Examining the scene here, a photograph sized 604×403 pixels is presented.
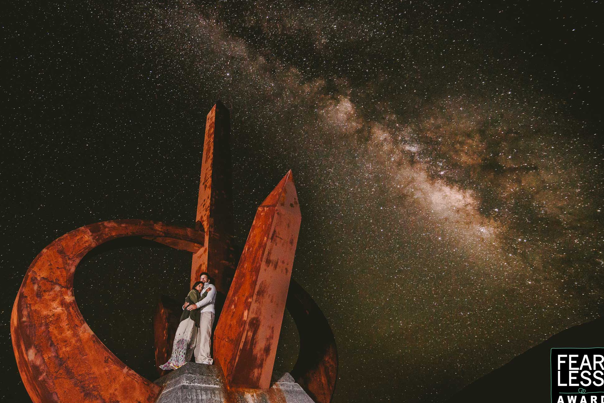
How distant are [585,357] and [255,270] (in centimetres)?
833

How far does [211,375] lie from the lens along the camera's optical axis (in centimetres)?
310

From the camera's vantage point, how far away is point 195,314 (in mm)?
4495

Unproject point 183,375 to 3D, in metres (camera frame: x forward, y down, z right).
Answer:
(2.98, 1.63, -1.10)

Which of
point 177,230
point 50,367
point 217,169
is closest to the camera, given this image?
point 50,367

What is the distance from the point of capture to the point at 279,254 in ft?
12.1

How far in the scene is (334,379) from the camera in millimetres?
5327

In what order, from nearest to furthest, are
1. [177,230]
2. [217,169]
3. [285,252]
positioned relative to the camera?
[285,252] < [177,230] < [217,169]

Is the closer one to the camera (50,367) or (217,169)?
(50,367)

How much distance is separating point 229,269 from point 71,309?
2.75 meters

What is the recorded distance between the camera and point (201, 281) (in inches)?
194

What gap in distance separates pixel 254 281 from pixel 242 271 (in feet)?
1.08

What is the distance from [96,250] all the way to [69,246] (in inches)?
18.6

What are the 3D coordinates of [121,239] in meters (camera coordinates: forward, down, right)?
(4.55, 0.54, -2.56)

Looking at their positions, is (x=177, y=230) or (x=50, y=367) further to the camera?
(x=177, y=230)

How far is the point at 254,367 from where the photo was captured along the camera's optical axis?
3.17 meters

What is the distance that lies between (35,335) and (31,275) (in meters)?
0.65

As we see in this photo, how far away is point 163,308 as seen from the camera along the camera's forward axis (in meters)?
5.20

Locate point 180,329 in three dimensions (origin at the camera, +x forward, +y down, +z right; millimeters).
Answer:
(4378, 1764, -1671)

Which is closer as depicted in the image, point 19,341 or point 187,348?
point 19,341

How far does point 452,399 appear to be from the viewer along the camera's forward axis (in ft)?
126

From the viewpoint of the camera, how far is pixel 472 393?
119ft

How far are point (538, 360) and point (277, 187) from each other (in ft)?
143
